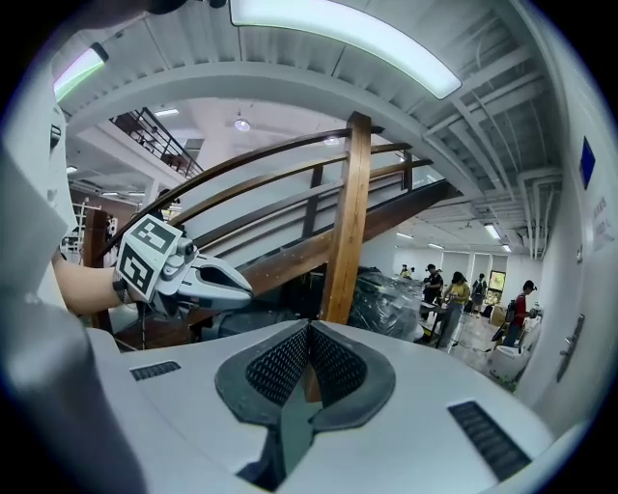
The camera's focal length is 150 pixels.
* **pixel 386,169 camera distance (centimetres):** 98.7
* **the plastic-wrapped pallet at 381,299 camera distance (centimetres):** 115.9
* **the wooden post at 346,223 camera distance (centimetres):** 86.4
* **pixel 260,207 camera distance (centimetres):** 211.0
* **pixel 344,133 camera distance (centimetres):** 89.4
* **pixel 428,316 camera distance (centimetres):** 257.8
